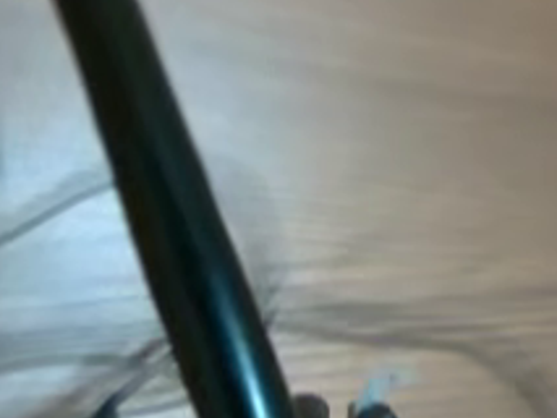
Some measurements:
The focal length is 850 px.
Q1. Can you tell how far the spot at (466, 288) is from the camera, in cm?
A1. about 45.3 cm

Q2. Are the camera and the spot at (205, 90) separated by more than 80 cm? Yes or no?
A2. no

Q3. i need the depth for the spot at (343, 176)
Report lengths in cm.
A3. about 43.1 cm

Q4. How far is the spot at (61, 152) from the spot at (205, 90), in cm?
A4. about 7.3 cm

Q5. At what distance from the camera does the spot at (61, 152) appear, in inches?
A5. about 15.0 in

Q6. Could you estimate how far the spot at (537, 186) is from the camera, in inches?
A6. about 18.8 in

